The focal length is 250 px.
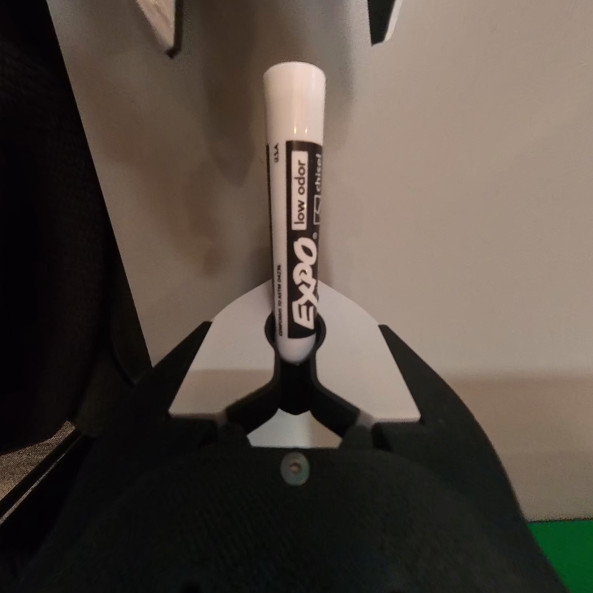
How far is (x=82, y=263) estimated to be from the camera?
159 millimetres

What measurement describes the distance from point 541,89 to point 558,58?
0.014 m

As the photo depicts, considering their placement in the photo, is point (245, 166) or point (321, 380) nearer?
point (321, 380)

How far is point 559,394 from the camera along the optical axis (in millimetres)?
176

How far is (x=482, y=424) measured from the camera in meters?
0.181

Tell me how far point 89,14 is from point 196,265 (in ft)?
0.393

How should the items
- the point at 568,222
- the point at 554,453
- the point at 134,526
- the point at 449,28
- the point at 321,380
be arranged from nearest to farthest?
the point at 134,526 < the point at 321,380 < the point at 449,28 < the point at 568,222 < the point at 554,453

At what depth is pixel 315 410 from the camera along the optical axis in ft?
0.255

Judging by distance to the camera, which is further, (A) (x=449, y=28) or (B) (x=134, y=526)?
(A) (x=449, y=28)

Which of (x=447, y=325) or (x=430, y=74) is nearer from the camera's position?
(x=430, y=74)

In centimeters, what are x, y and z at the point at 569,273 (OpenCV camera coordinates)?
(16.7, -1.4, 15.2)

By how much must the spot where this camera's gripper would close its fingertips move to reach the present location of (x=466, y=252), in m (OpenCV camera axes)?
(0.101, -0.019, 0.002)

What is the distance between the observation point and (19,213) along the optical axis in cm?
13.3

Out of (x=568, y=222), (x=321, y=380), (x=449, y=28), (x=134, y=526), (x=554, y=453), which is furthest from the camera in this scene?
(x=554, y=453)

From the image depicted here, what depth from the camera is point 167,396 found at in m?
0.068

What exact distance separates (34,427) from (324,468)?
0.272 meters

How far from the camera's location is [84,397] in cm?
20.4

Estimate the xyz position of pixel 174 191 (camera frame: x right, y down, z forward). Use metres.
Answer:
(-0.066, -0.057, 0.134)

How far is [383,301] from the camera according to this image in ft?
0.507

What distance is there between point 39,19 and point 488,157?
23.2cm

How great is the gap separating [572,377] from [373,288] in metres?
0.157

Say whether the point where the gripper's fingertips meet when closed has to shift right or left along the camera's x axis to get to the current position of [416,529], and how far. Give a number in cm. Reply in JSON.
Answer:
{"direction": "right", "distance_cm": 2.1}

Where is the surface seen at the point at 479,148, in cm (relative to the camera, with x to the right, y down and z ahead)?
(9.7, -7.9, 13.2)

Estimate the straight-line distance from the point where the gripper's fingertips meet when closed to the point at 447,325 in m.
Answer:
0.101

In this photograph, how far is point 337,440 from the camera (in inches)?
7.16

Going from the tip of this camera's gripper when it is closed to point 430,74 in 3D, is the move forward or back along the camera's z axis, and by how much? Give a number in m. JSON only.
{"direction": "back", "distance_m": 0.023}

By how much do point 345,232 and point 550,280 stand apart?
0.432 ft
